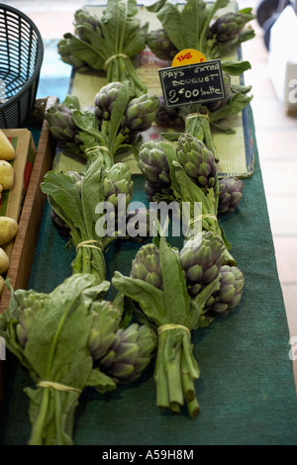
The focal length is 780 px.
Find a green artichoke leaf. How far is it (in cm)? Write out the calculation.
Location: (173, 284)
Opposite edges: (163, 235), (180, 324)
Span in the image = √((180 − 163)² + (324 − 235)²) = 91 px
Real span ≈ 11.9 cm
Distance from the camera = focal length × real span ÷ span in the image = 780 × 11.9 ÷ 91 = 102.0 cm
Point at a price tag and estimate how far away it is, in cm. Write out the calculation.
Location: (192, 83)
Opposite edges: (162, 88), (222, 78)
Span in the image = √((222 − 162)² + (88 − 78)²) = 61 px
Real span ≈ 10.4 cm
Distance from the camera = focal length × real span ÷ span in the image = 780 × 10.4 ÷ 61 = 133.0 cm
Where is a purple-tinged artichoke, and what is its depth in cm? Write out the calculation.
Location: (202, 261)
Opposite edges: (190, 295), (212, 232)
Span in the image = √((212 − 190)² + (295 − 232)²) = 67 px
Real span ≈ 8.8 cm
Distance from the camera = focal length × real span ÷ span in the image = 780 × 8.8 ÷ 67 = 102.4 cm
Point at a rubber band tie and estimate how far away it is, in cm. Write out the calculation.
Location: (57, 386)
Opposite edges: (39, 383), (80, 391)
Span in the image = √((80 − 39)² + (391 − 383)²) = 42 px
Real span ≈ 5.3 cm
Distance from the camera = focal length × real span ÷ span in the image = 780 × 5.3 ÷ 42 = 98.4 cm
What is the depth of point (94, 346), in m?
0.98
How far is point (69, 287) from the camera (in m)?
1.02
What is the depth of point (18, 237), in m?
1.20
